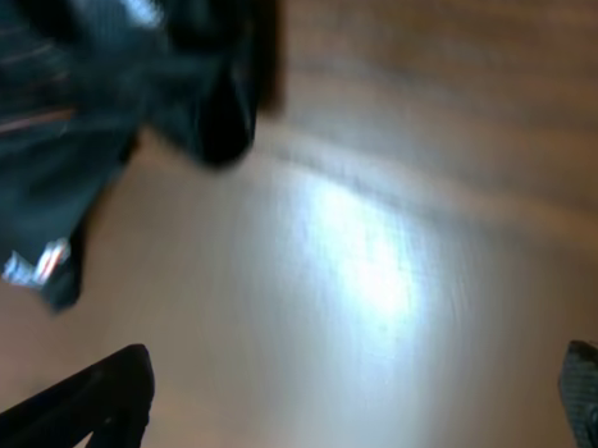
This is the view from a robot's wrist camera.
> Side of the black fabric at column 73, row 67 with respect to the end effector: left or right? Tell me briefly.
Relative to my fingers, the black fabric at column 73, row 67 is on my left.
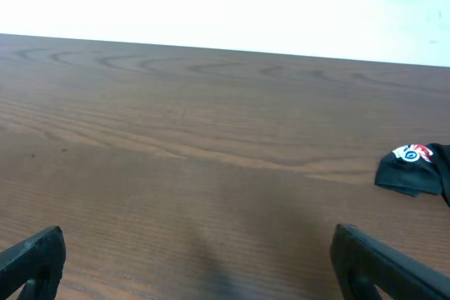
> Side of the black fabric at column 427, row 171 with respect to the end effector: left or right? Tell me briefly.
Relative to my fingers, the black fabric at column 427, row 171 is on my right.
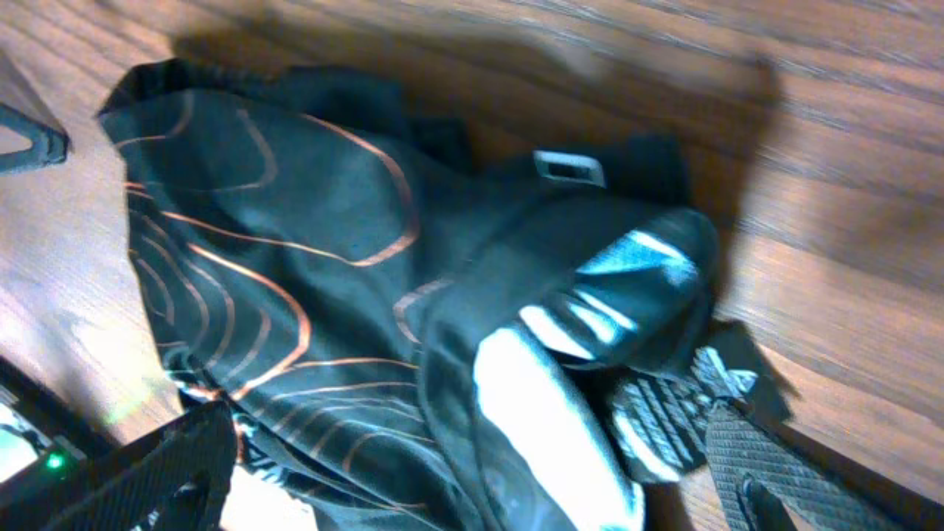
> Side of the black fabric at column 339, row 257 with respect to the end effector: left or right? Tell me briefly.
Relative to my fingers, the black fabric at column 339, row 257 is on my left.
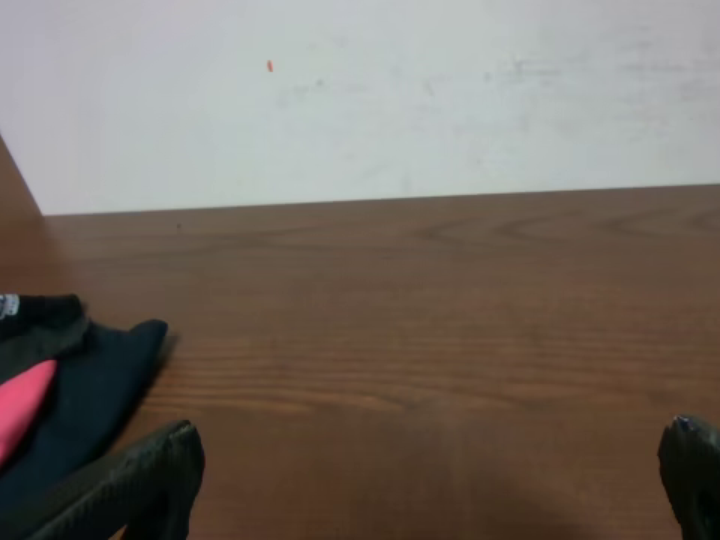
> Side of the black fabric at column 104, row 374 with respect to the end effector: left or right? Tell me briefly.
Relative to my fingers, the black fabric at column 104, row 374 is on my left.
